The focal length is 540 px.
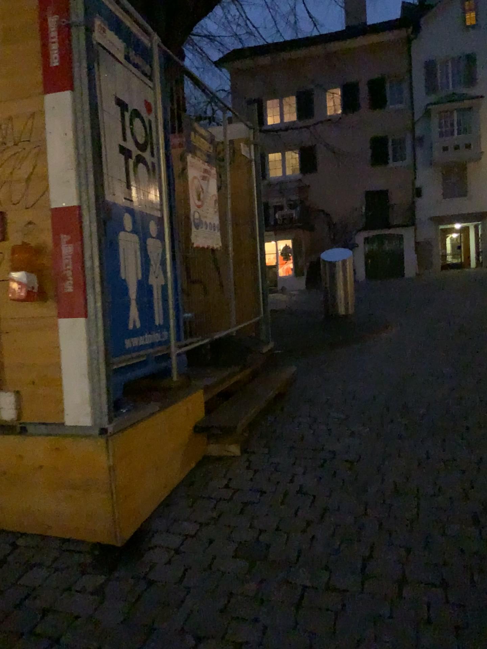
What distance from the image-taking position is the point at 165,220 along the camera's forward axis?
3254 millimetres

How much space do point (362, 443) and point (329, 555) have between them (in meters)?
1.28

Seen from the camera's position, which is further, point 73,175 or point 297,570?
point 73,175

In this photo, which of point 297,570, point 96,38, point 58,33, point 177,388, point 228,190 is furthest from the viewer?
point 228,190

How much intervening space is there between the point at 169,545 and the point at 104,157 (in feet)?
6.10

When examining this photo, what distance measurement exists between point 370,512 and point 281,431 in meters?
1.23

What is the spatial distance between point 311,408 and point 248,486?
56.3 inches

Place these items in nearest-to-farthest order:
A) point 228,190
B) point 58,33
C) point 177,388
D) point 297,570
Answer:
point 297,570
point 58,33
point 177,388
point 228,190

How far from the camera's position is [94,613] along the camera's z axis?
198 centimetres

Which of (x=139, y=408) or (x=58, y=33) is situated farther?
(x=139, y=408)

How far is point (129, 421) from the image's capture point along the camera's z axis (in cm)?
257

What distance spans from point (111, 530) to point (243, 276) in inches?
115

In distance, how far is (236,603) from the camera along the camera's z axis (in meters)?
2.02

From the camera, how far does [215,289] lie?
4.14 meters

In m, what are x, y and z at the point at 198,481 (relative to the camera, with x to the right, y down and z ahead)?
(-0.25, 0.94, 3.07)

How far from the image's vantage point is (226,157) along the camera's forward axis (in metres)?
4.32

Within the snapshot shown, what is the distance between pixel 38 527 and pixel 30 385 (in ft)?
2.23

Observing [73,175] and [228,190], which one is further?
[228,190]

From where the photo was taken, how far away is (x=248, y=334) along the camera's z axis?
477 cm

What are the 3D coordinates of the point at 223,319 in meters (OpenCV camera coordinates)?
(-0.15, 0.02, 4.30)

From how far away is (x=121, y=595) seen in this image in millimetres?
2082

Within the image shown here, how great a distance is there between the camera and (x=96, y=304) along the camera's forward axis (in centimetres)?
241

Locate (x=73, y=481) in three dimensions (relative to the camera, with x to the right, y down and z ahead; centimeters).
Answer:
(-78, 76, 248)
